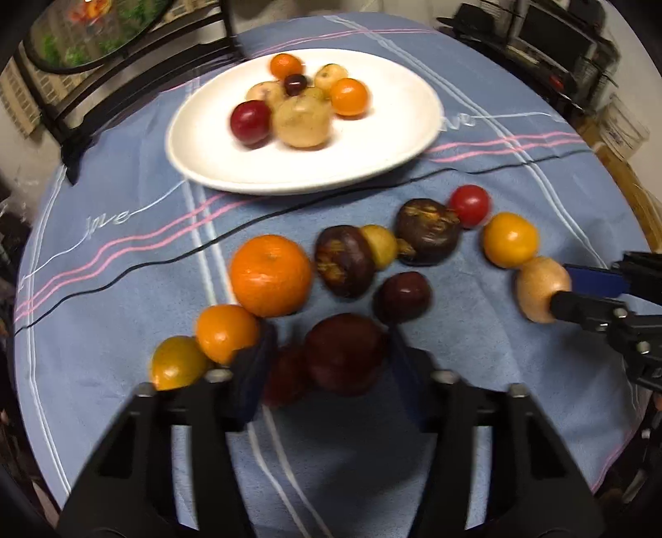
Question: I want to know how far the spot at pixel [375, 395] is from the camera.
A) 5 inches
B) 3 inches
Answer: A

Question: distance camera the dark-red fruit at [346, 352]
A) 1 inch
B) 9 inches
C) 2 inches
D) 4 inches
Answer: D

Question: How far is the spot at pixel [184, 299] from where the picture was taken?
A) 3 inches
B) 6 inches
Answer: B

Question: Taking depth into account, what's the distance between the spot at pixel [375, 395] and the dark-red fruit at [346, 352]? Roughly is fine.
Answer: 2 inches

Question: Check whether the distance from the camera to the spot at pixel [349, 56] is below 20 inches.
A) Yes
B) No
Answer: A

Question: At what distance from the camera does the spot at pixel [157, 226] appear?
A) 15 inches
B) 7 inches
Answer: B

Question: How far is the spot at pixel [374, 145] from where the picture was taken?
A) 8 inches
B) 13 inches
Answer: A

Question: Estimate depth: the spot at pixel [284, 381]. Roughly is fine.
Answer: 4 inches

